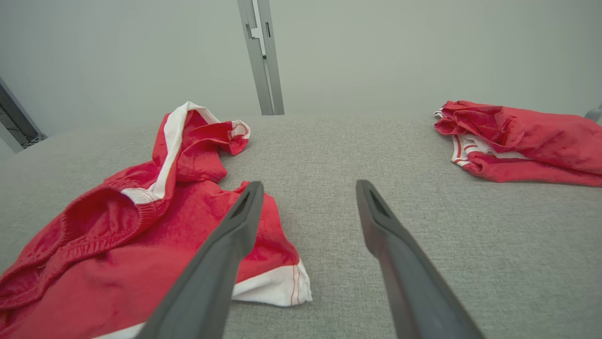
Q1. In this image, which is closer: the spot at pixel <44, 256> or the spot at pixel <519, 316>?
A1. That's the spot at pixel <519, 316>.

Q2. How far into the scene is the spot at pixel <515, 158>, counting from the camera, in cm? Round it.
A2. Around 25 centimetres.

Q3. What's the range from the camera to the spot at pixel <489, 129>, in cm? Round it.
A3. About 26 centimetres from the camera.

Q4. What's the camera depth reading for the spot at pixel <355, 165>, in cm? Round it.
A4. Somewhere near 28 centimetres.

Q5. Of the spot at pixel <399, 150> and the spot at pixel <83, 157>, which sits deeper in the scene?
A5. It would be the spot at pixel <83, 157>.

